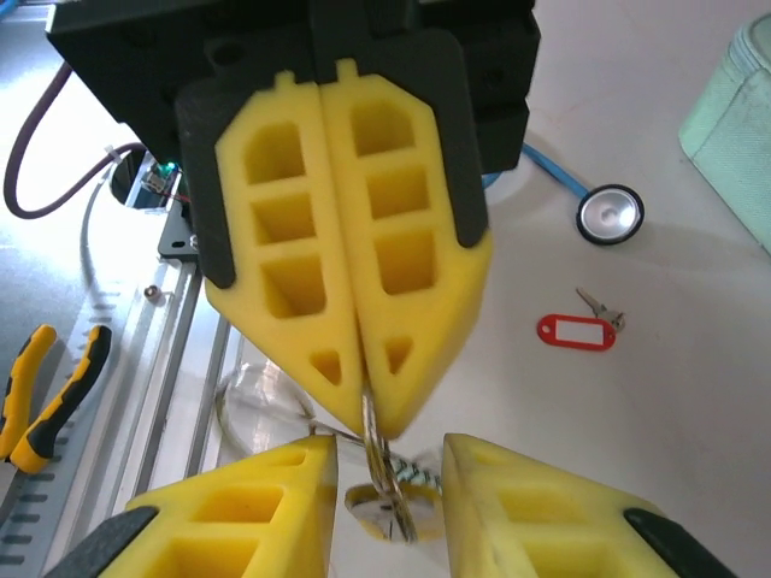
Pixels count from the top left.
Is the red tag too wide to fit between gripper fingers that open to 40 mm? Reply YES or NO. NO
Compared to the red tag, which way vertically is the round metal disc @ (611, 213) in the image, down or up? up
